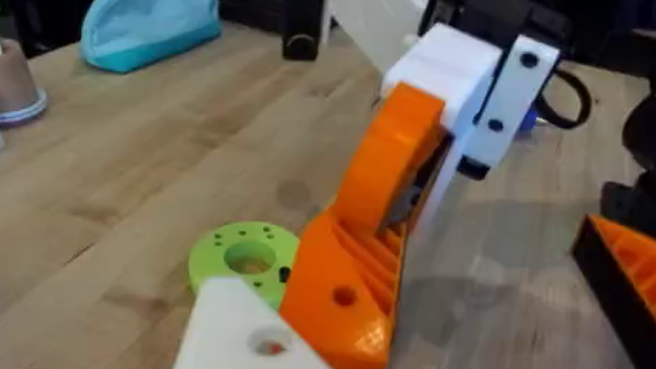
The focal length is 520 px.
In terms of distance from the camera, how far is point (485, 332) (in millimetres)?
369

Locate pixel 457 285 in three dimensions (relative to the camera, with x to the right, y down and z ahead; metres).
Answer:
(0.103, 0.080, 0.405)

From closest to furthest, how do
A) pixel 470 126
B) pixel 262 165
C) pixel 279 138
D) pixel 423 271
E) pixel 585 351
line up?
pixel 470 126 → pixel 585 351 → pixel 423 271 → pixel 262 165 → pixel 279 138

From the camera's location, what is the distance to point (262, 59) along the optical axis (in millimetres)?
746

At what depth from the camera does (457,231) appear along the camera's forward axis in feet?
1.518

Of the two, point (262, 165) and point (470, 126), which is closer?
point (470, 126)

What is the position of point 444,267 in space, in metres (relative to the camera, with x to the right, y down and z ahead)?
(0.096, 0.068, 0.423)

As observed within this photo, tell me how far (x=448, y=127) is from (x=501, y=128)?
63 millimetres

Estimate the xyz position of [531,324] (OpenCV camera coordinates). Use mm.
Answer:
(152, 104, 380)

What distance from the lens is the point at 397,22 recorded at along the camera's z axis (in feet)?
0.919

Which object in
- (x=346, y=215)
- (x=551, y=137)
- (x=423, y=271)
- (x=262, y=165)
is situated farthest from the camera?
(x=551, y=137)

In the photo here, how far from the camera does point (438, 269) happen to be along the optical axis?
41.9 centimetres

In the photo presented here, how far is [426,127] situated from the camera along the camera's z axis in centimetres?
18.5

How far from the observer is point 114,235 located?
416 millimetres

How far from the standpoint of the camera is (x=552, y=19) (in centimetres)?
22.4

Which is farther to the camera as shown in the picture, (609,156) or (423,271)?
(609,156)

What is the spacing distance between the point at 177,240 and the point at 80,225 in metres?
0.080

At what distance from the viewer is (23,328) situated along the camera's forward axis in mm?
334

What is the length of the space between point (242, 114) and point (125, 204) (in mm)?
200

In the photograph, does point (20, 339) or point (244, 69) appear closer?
point (20, 339)

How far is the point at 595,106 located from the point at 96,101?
65.0 cm

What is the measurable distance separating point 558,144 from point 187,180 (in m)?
0.430

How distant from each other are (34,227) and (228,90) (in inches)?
11.92
